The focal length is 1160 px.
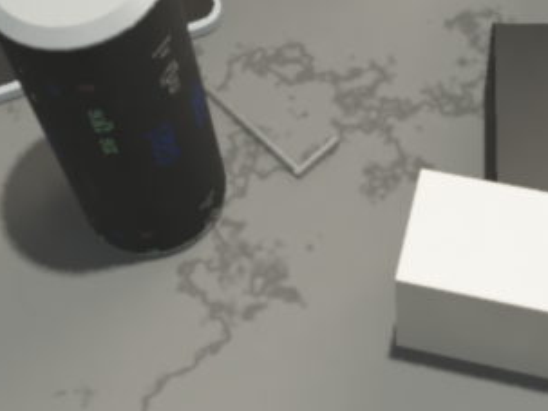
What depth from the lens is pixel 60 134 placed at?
13.68 inches

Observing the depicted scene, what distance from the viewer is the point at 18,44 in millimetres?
306

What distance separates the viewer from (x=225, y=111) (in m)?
0.44

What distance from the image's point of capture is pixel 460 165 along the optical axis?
0.42 meters

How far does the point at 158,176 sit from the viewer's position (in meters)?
0.37

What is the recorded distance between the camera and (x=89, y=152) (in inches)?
13.83

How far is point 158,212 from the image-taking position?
0.39 metres

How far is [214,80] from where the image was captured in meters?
0.45
